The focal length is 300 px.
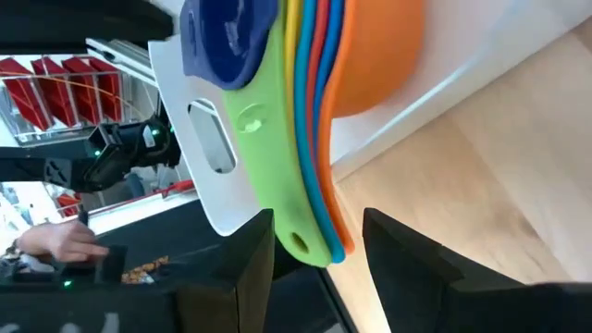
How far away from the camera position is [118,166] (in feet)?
1.49

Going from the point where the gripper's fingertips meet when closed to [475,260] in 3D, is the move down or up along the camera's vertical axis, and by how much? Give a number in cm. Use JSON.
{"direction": "down", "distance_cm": 2.3}

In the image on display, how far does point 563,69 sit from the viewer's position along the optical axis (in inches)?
3.70

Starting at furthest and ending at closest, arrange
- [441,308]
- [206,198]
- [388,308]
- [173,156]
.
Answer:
1. [173,156]
2. [206,198]
3. [388,308]
4. [441,308]

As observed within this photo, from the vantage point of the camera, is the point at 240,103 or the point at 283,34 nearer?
the point at 283,34

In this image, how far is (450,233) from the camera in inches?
5.52

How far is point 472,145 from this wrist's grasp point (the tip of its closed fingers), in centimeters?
7.0

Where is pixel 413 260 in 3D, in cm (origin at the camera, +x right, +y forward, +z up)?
(2.9, 7.1, -2.2)

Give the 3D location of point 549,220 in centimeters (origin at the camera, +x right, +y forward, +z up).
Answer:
(9.3, 10.7, -1.9)

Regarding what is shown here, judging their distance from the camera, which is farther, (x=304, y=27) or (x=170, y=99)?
(x=170, y=99)

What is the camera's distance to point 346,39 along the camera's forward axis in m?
0.09

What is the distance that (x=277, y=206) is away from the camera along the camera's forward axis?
0.12 meters

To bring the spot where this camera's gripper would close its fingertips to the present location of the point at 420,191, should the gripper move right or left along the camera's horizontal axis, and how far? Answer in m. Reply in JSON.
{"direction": "right", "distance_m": 0.052}

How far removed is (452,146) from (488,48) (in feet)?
0.13

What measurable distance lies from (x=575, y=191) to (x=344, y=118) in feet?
0.35

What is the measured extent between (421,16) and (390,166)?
7.1 cm

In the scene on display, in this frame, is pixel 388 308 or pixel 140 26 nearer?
pixel 388 308

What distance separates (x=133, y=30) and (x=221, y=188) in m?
0.13

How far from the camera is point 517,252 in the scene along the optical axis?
0.387 feet

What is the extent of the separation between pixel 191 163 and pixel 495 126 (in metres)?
0.18

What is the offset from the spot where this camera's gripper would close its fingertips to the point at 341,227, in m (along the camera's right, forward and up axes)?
(0.008, 0.005, -0.004)

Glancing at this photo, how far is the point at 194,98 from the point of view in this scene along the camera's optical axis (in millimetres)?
230

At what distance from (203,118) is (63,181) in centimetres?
34.2

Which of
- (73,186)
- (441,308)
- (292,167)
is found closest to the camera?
(441,308)

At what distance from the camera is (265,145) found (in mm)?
113

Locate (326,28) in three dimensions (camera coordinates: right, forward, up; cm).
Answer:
(1.1, 9.3, 4.3)

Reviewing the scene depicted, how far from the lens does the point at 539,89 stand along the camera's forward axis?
0.327 feet
